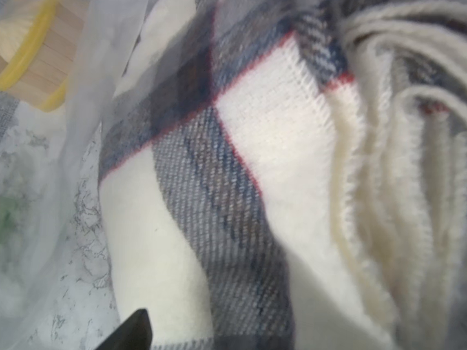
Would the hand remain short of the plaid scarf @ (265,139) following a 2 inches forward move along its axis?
no
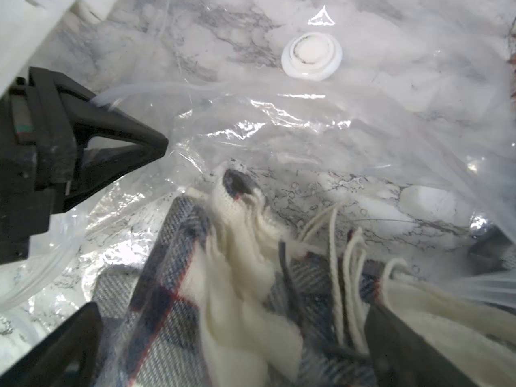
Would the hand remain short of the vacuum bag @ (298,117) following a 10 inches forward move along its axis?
no
